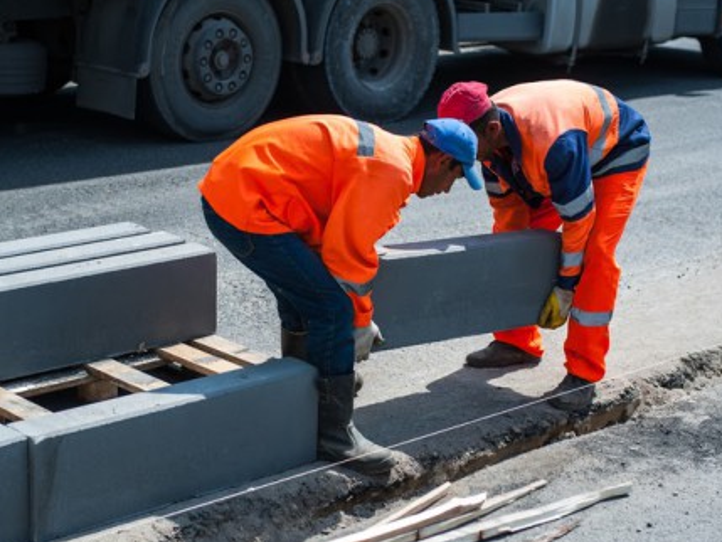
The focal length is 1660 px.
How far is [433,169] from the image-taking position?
20.2 ft

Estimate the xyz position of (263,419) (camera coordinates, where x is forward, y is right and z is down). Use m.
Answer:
(6.13, -0.36, 0.55)

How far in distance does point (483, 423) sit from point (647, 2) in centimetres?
917

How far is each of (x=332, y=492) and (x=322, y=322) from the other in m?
0.64

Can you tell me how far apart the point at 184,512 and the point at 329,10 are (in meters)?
7.37

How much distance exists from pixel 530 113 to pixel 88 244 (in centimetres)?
193

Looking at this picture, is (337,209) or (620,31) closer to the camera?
(337,209)

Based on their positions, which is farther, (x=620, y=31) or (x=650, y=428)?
(x=620, y=31)

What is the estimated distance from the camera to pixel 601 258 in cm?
710

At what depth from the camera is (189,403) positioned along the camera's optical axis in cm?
585

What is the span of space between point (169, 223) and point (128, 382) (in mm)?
3556

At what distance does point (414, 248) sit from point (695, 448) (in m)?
1.44

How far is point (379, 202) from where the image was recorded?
19.5 ft

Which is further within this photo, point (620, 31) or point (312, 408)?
point (620, 31)

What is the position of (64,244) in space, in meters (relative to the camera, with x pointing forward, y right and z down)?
(6.99, -1.25, -0.11)

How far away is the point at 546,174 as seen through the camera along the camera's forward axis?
6833mm

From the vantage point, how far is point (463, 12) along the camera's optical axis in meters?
14.7

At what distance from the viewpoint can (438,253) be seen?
6832mm

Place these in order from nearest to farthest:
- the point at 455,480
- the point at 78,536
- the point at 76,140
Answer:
the point at 78,536 → the point at 455,480 → the point at 76,140

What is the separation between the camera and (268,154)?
6.03 meters

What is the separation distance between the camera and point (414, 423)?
22.5 feet

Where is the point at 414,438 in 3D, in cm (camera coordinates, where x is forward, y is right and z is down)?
(667, 22, 67)

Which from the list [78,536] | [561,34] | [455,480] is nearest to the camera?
[78,536]
